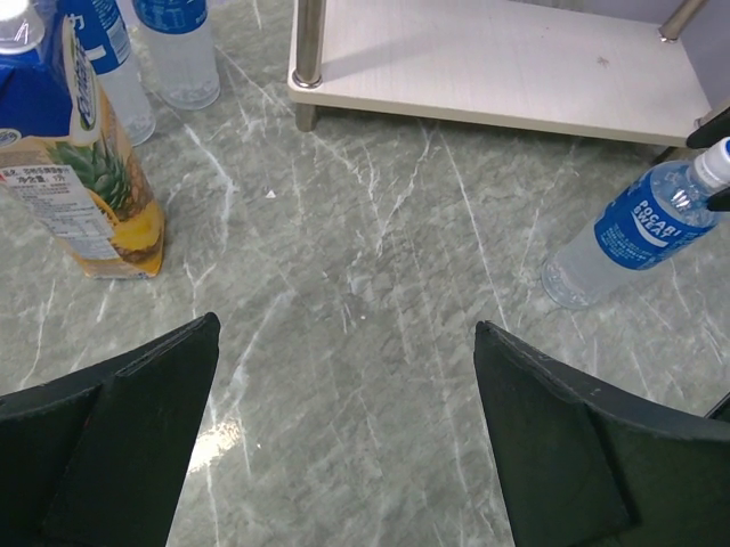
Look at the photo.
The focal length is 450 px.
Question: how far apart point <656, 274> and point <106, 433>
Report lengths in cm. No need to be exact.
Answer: 56 cm

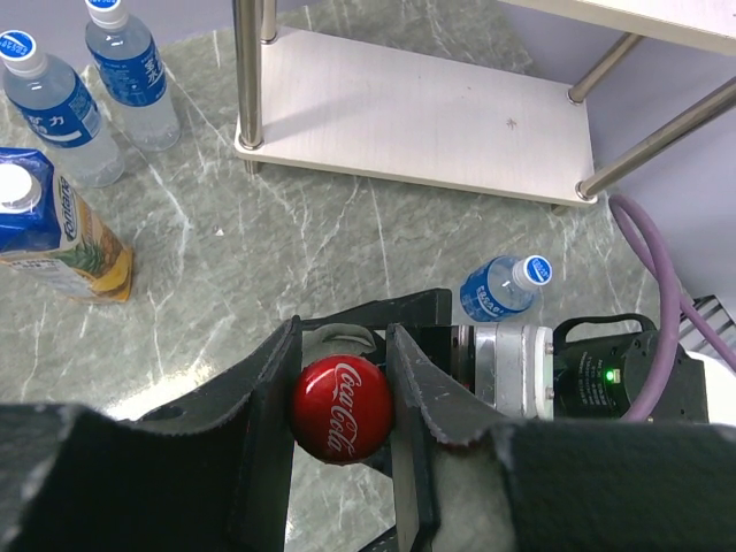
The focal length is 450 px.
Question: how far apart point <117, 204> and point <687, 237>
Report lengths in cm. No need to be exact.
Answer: 84 cm

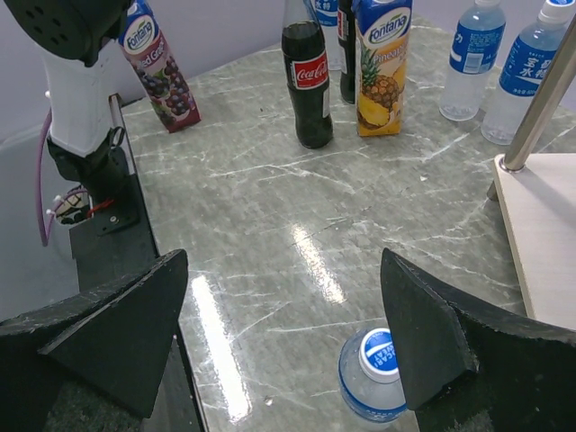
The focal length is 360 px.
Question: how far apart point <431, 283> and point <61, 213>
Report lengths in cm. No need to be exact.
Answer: 67 cm

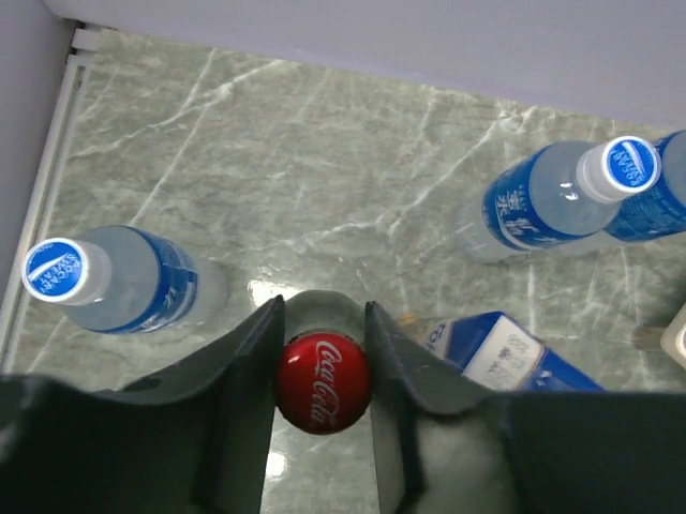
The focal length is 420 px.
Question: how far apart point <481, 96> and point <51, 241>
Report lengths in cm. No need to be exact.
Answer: 40 cm

